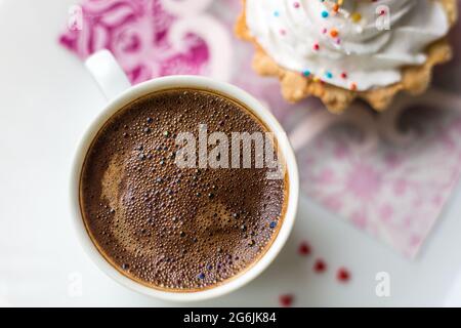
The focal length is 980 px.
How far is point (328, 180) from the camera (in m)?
0.29
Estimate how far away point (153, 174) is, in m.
0.26
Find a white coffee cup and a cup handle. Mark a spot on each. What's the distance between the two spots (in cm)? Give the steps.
White coffee cup: at (130, 93), depth ≈ 25.6 cm
Cup handle: at (108, 74), depth ≈ 26.2 cm
Gap in the image plane ≈ 0.9 cm
Depth gap = 26.2 − 25.6 = 0.6 cm
Distance = √(gap in the image plane² + depth gap²) = √(0.9² + 0.6²) = 1.1 cm
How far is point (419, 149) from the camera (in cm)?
29.6
